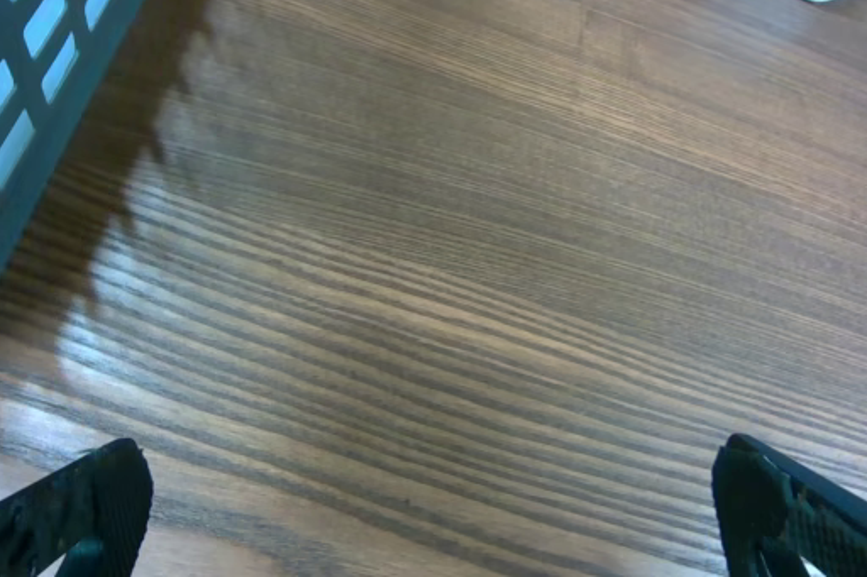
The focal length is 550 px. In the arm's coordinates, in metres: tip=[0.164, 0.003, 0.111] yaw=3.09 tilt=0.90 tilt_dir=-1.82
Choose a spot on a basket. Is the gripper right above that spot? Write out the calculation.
Basket: pixel (5, 32)
Where the gripper would land: (345, 495)
Offset right in the picture: about -0.114 m
Offset up in the picture: about 0.113 m
Picture right, in the arm's axes = (cos(yaw), sin(yaw)) = (cos(3.09), sin(3.09)) = (-0.999, 0.052)
Picture up, in the arm's axes = (-sin(yaw), cos(yaw)) = (-0.052, -0.999)
Move = offset right * picture right + offset up * picture up = -0.114 * (-0.999, 0.052) + 0.113 * (-0.052, -0.999) = (0.108, -0.119) m
New position = tip + move = (0.164, 0.003) + (0.108, -0.119) = (0.272, -0.116) m
Length of the move = sqrt(0.108^2 + (-0.119)^2) = 0.161 m
Lined up (within 0.02 m)? 0.161 >= 0.02, so no
